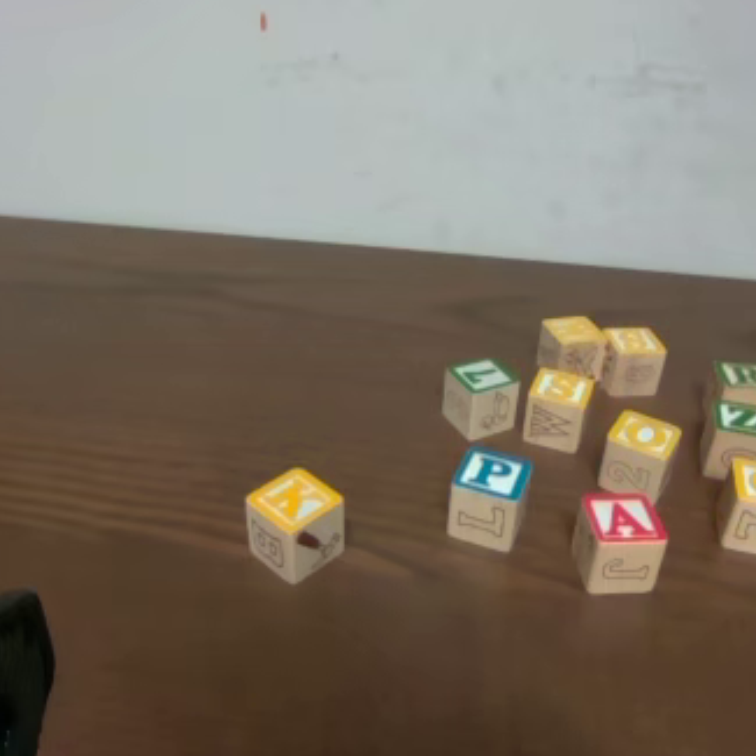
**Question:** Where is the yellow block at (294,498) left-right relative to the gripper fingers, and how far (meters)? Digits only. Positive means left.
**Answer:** 0.049

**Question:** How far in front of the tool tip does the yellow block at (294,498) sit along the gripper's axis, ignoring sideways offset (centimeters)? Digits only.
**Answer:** 18.5

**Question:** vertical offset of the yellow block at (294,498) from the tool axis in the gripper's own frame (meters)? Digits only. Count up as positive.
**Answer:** -0.113

